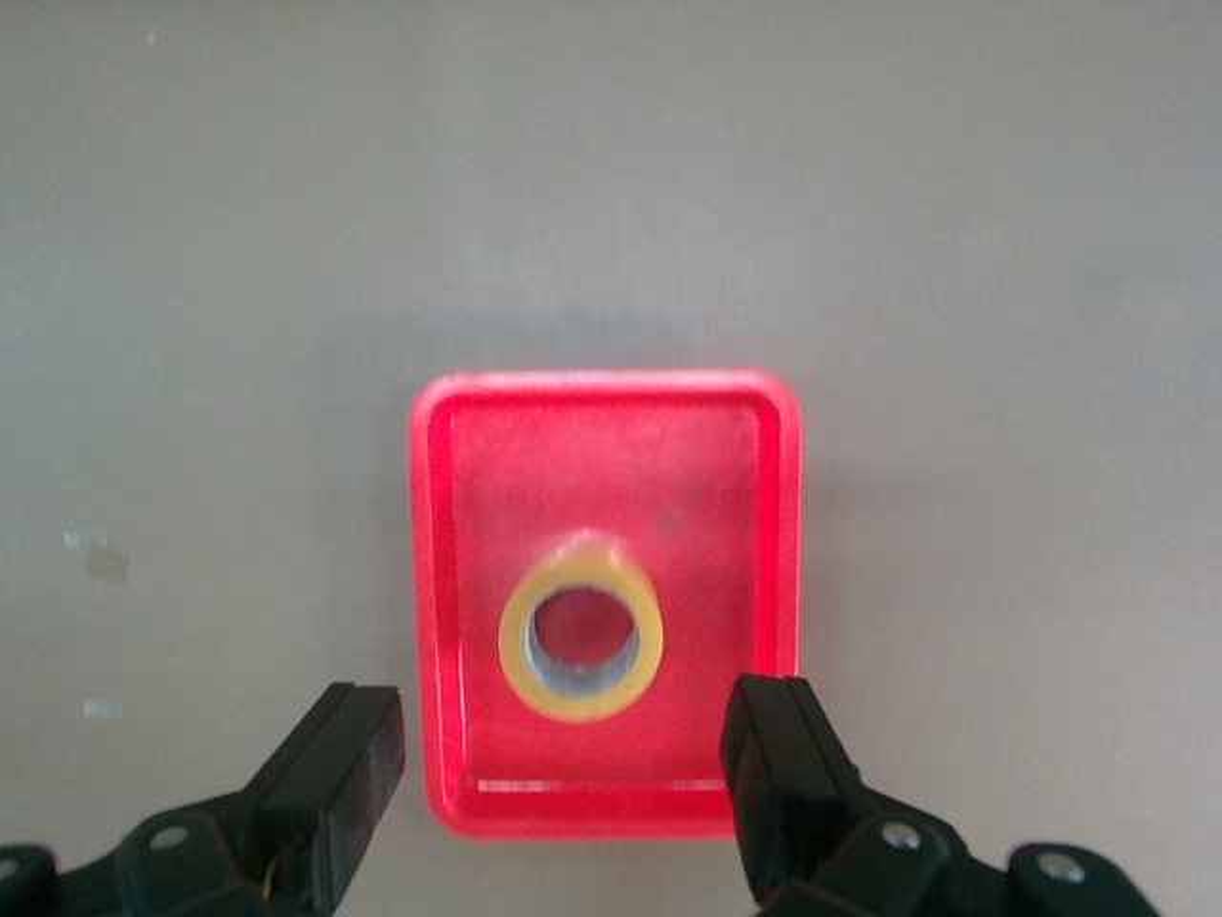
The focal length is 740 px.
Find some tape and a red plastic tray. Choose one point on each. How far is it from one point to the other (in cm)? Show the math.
Tape: at (566, 692), depth ≈ 50.5 cm
Red plastic tray: at (676, 467), depth ≈ 52.9 cm
Gap in the image plane ≈ 17.2 cm
Depth gap = 52.9 - 50.5 = 2.4 cm
Straight-line distance = √(gap in the image plane² + depth gap²) = √(17.2² + 2.4²) = 17.4 cm
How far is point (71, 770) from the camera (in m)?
0.563
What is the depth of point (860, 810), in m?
0.134
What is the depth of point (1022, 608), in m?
0.537
